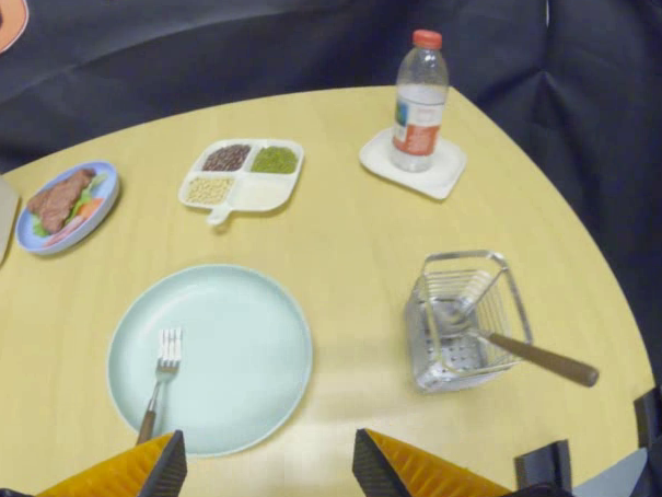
Query: Is it the case that the point at (x=482, y=152) is closer to the camera than the point at (x=277, y=322)?
Result: No.
Query: For this image, is the camera closer to the spoon at (x=517, y=347) or not, when compared with the pale green plate at (x=234, y=321)?
Result: Yes.
Query: Depth to the fork at (x=163, y=372), please. (in mm)
Result: Its depth is about 290 mm.
Query: Estimate the camera's range to the point at (x=216, y=451). (in mm)
Result: 230 mm, roughly.
Query: How far is the point at (x=165, y=381) from me, looking through this camera? (in mm)
Result: The camera is 285 mm from the point at (x=165, y=381).
